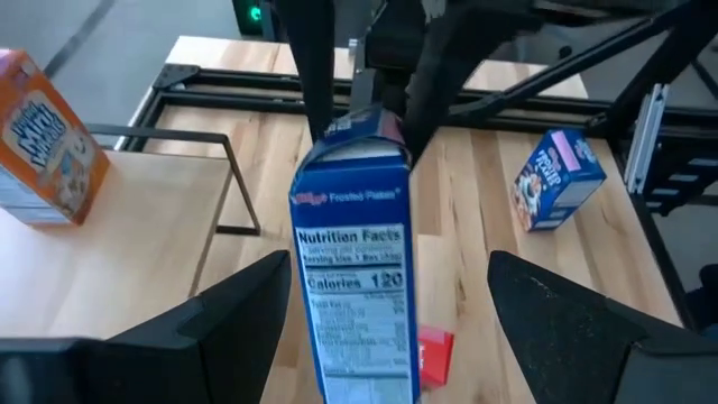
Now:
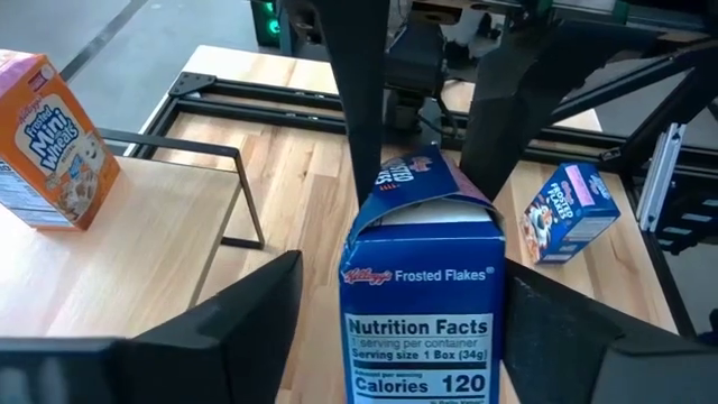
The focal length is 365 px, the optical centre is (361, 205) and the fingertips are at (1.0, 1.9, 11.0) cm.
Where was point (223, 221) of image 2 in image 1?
[217, 210]
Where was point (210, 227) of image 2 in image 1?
[204, 216]
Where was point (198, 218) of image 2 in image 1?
[191, 207]
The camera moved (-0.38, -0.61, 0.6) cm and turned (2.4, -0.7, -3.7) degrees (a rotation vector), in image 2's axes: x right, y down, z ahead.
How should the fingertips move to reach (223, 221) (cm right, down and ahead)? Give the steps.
Match in image 1: (217, 210)
Lens distortion: small
Corrected for the turn = (217, 210) rotated by (-2.4, 0.7, 3.7) degrees = (221, 216)
Disparity in y = 216 − 221 = -5 px, too small to triangulate
Estimated depth ≈ 31.9 cm
Right of the camera = (x − centre x) × depth ÷ focal length = (223 − 361) × 31.9 ÷ 365 = -12.1 cm
Down from the camera = (y − centre y) × depth ÷ focal length = (221 − 205) × 31.9 ÷ 365 = 1.4 cm
Offset = (right, down, depth) − fingertips = (-12.1, 1.4, 31.9) − (1.0, 1.9, 11.0) = (-13.1, -0.5, 20.9) cm
Would the fingertips close on that exact spot? no
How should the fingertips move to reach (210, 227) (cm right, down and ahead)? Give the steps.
Match in image 1: (204, 216)
Lens distortion: small
Corrected for the turn = (204, 216) rotated by (-2.4, 0.7, 3.7) degrees = (208, 221)
Disparity in y = 221 − 227 = -6 px, too small to triangulate
Estimated depth ≈ 31.2 cm
Right of the camera = (x − centre x) × depth ÷ focal length = (210 − 361) × 31.2 ÷ 365 = -12.9 cm
Down from the camera = (y − centre y) × depth ÷ focal length = (227 − 205) × 31.2 ÷ 365 = 1.9 cm
Offset = (right, down, depth) − fingertips = (-12.9, 1.9, 31.2) − (1.0, 1.9, 11.0) = (-13.9, 0.0, 20.2) cm
Would the fingertips close on that exact spot? no
